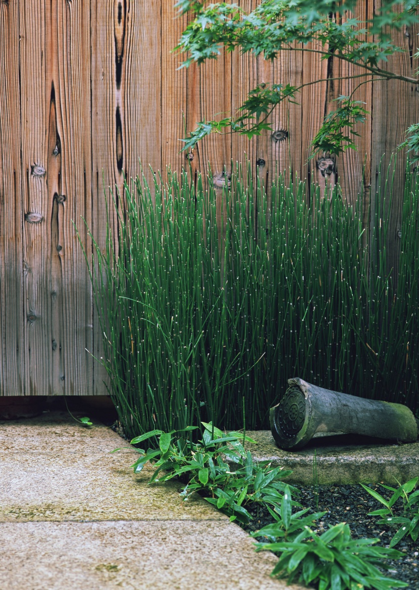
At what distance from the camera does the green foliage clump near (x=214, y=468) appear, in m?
I'd estimate 1.84 m.

